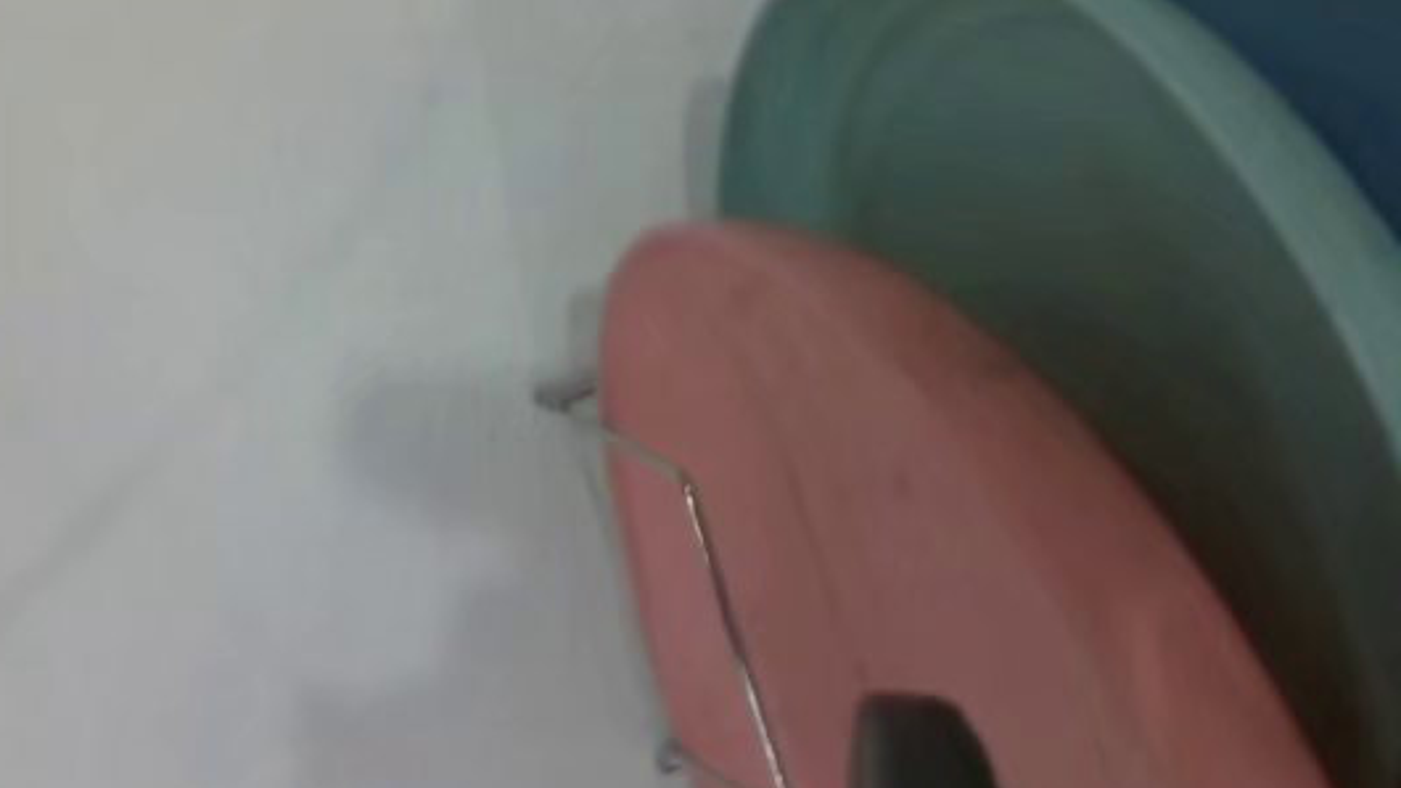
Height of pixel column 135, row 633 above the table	0 cm
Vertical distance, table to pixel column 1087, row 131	15 cm
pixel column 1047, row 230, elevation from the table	13 cm
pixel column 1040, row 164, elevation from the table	14 cm
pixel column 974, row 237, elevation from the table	11 cm
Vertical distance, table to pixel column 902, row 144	10 cm
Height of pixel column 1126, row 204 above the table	15 cm
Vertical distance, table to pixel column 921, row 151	11 cm
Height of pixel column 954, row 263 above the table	11 cm
